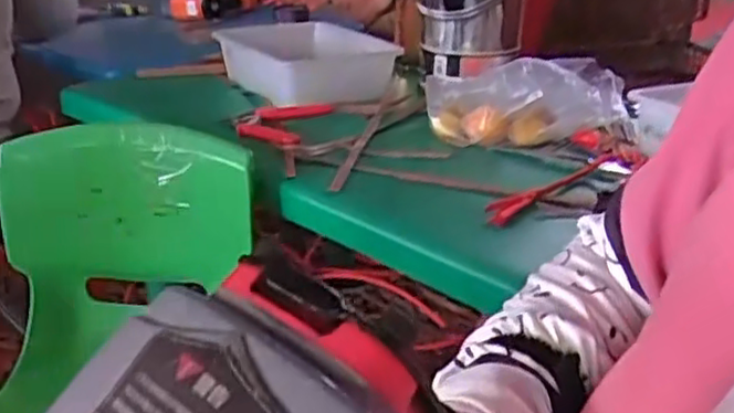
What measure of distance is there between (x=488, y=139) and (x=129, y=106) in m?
0.523

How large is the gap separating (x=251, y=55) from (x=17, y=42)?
1.679 feet

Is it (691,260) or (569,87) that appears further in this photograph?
(569,87)

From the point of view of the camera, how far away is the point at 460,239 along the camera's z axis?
28.27 inches

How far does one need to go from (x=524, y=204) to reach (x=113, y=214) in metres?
0.463

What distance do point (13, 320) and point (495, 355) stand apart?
4.518ft

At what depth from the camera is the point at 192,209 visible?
0.886 meters

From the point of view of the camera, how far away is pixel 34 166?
0.858 metres

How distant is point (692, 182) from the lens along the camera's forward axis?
0.276 m

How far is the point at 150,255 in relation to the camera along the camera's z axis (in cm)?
92.5

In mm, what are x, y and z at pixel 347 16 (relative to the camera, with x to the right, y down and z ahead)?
(-52, -515, 2078)

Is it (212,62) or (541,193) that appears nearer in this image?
(541,193)

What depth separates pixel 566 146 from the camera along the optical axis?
941 millimetres

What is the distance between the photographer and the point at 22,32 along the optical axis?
4.577 ft

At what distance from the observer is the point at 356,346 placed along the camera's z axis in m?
0.137

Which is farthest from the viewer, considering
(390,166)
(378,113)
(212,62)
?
(212,62)

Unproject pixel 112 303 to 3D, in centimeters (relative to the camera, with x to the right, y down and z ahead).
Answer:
(-31.5, 12.0, 94.9)

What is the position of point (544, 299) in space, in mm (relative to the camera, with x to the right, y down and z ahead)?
(79, 42, 344)

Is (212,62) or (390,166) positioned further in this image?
(212,62)

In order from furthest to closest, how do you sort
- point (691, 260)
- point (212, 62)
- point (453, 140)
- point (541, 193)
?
1. point (212, 62)
2. point (453, 140)
3. point (541, 193)
4. point (691, 260)

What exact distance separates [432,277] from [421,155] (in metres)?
0.202

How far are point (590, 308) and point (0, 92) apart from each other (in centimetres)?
109.5

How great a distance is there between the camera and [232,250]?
0.953m
